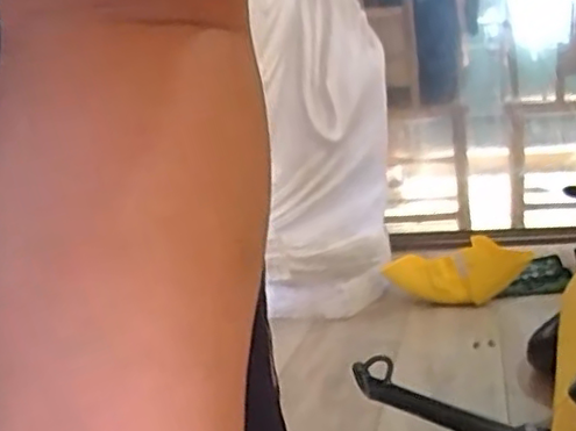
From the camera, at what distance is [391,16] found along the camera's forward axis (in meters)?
2.23

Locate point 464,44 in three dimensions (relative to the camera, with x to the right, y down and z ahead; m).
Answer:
(0.576, -0.558, 2.373)

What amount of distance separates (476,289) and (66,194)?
148.3 centimetres

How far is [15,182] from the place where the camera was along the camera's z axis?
0.774 ft

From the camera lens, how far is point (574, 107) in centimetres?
213.5

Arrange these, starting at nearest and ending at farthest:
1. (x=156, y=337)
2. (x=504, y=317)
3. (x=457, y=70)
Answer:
(x=156, y=337)
(x=504, y=317)
(x=457, y=70)

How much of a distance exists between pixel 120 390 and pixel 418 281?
4.936 ft

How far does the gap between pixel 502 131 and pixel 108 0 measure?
7.542ft

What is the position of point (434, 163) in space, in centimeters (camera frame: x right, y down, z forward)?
(51.5, -18.6, 255.6)

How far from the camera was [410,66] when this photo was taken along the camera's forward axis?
2.28m

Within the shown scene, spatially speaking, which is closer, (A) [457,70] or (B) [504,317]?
(B) [504,317]

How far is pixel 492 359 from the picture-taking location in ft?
4.32

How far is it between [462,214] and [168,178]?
2.29m

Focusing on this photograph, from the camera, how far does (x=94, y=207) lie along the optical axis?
8.61 inches

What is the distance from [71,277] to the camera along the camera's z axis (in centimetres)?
21.3

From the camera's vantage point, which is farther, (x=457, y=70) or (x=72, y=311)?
(x=457, y=70)

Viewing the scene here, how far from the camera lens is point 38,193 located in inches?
8.96

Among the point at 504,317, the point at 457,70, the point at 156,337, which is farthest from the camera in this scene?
the point at 457,70

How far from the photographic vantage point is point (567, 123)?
2.16 metres

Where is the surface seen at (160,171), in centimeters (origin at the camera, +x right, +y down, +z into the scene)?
(-3.6, -1.3, 23.3)

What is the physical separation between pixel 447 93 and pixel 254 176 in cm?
216.7

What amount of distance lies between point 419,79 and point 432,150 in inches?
13.21
